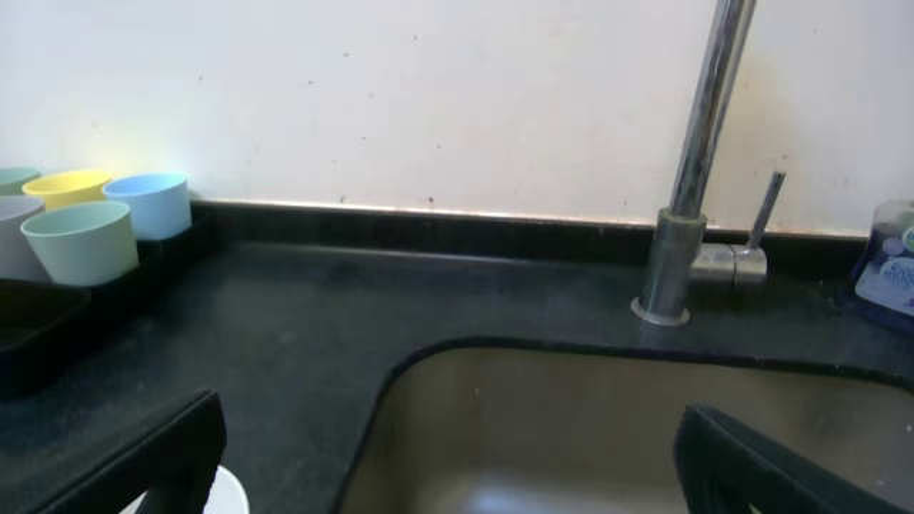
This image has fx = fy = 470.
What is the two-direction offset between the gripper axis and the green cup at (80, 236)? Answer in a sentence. To center the green cup at (80, 236) on the tool axis, the gripper moves 0.301 metres left and 0.083 metres down.
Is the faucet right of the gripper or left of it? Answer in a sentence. To grasp the faucet, the jaws have to slide right.
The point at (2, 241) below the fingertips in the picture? No.
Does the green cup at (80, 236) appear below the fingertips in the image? No.
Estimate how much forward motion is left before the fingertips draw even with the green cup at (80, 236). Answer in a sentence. Moving straight along its axis, the tool tip reaches the level of the green cup at (80, 236) after 0.254 metres.
